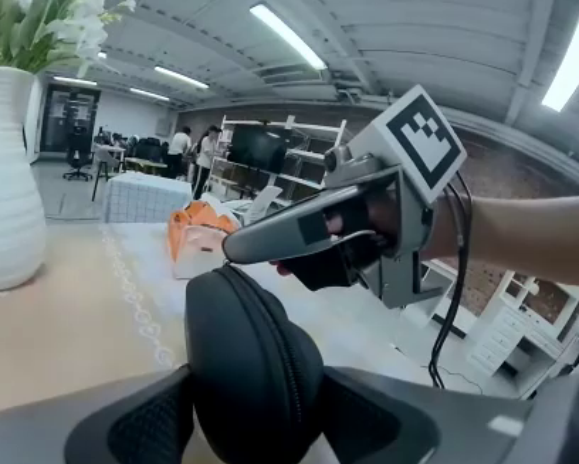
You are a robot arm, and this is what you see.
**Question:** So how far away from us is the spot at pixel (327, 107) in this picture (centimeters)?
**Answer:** 357.1 centimeters

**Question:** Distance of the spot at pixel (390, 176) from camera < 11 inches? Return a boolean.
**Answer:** True

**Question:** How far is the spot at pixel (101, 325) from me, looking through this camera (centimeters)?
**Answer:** 12.8 centimeters

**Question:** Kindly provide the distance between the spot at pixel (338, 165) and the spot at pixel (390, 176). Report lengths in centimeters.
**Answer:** 6.0 centimeters

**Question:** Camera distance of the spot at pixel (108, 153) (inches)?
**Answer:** 95.3 inches

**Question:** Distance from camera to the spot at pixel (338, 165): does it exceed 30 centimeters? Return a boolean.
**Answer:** False

